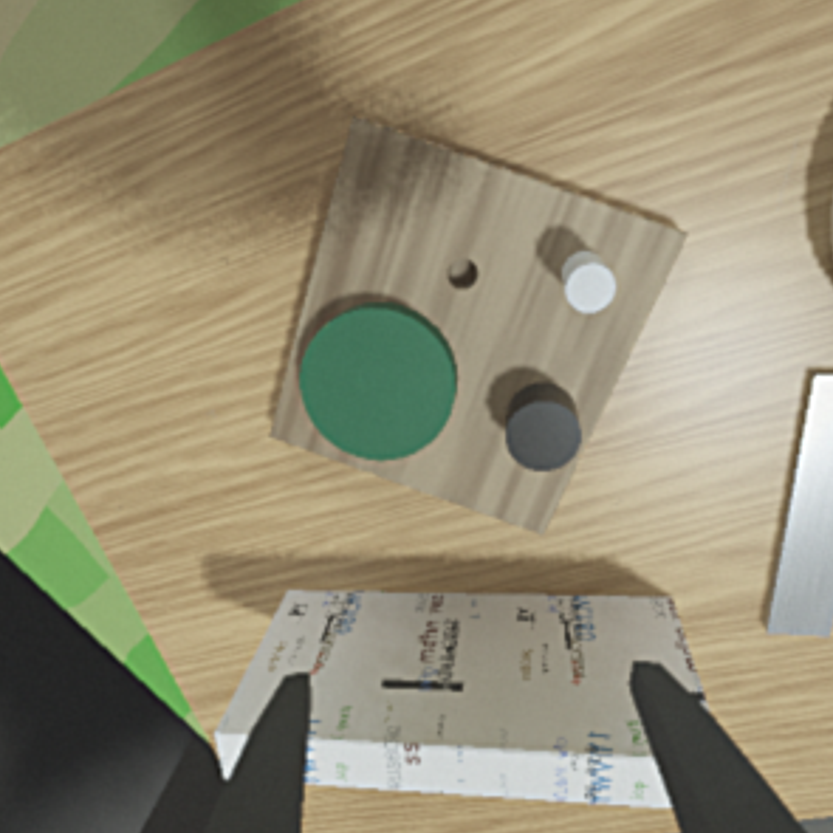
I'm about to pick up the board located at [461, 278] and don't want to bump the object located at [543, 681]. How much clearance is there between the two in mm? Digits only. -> 33
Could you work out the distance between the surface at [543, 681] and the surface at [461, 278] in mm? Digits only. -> 137
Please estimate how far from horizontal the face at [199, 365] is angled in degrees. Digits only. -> 0
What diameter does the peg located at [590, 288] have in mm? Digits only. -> 13
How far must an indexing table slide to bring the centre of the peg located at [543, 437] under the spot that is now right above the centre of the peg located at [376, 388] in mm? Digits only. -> 56
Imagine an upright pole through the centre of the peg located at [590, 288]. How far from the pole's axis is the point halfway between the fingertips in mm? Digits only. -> 37
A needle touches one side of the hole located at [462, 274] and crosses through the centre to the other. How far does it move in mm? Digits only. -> 10
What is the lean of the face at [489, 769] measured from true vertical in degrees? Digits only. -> 90
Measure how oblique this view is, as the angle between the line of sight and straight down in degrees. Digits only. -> 21
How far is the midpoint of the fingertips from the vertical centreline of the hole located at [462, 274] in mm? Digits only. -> 31
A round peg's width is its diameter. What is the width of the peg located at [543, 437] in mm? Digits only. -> 24
